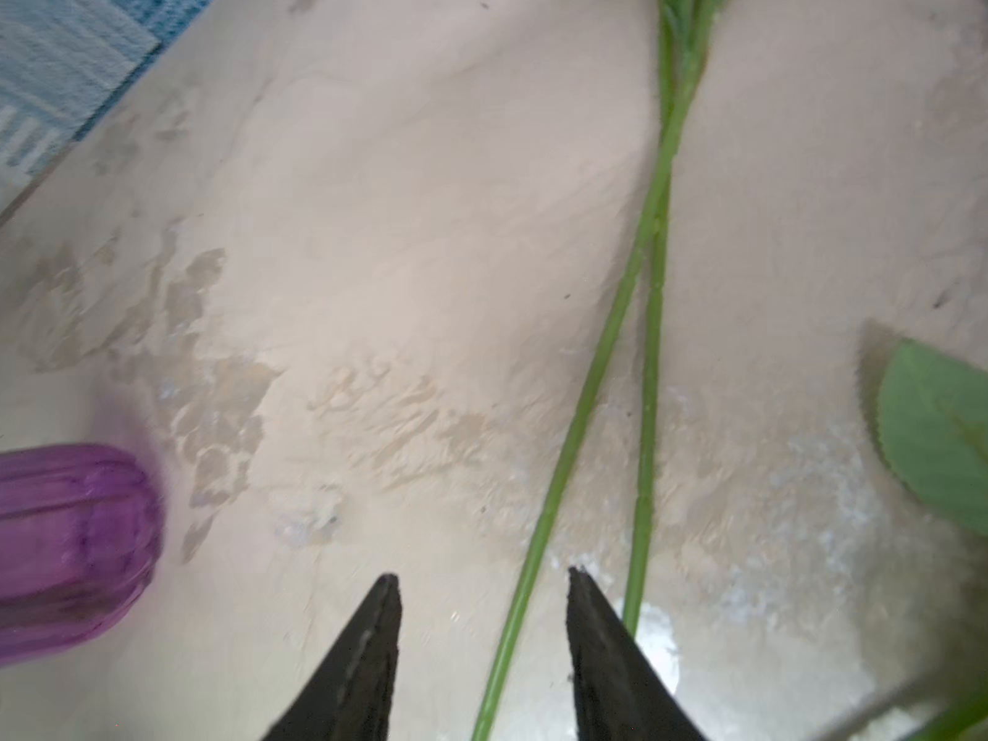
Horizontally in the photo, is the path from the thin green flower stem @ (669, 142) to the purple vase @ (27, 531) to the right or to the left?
Left.
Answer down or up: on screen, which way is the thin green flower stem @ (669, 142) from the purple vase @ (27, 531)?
Up.
